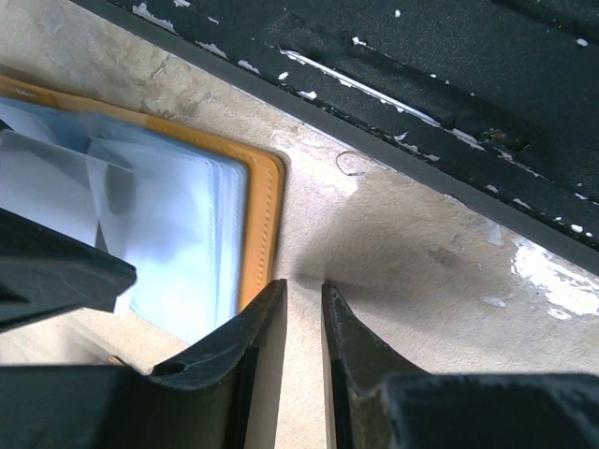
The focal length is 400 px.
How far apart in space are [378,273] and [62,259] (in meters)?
0.10

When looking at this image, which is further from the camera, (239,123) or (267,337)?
(239,123)

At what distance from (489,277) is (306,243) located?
62 millimetres

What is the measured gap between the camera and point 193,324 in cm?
18.2

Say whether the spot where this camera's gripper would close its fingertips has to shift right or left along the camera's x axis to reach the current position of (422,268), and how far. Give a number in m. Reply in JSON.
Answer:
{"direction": "right", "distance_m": 0.038}

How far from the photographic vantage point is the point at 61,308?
143 mm

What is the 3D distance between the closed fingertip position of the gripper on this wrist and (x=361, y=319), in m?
0.02

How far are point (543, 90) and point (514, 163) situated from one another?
18mm

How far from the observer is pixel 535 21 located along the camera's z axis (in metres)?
0.08

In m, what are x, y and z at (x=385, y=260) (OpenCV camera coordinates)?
(0.029, 0.012, 0.134)

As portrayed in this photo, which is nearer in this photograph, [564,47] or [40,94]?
[564,47]

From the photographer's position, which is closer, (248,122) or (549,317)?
(549,317)

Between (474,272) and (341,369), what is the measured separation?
66mm

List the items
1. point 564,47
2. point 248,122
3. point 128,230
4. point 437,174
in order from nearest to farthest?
1. point 564,47
2. point 437,174
3. point 248,122
4. point 128,230

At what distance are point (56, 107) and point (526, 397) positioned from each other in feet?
0.62

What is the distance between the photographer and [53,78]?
0.17 meters

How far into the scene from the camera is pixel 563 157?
3.67 inches

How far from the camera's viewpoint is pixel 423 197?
0.12m

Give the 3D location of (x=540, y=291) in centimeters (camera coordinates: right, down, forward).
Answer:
(7.1, 2.0, 11.3)

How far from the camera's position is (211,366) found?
0.249ft

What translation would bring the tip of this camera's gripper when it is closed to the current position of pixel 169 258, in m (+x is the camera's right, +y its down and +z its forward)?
(-0.055, -0.011, 0.020)

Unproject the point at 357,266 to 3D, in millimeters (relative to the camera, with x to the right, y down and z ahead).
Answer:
(20, 15, 140)

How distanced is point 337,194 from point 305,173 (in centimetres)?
1.3

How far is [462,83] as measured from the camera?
0.10 metres

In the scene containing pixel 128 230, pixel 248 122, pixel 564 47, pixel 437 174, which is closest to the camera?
pixel 564 47

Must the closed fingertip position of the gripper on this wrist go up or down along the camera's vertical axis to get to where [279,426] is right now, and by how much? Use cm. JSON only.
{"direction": "down", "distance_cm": 7.8}

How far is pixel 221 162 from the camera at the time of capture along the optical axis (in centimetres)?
14.0
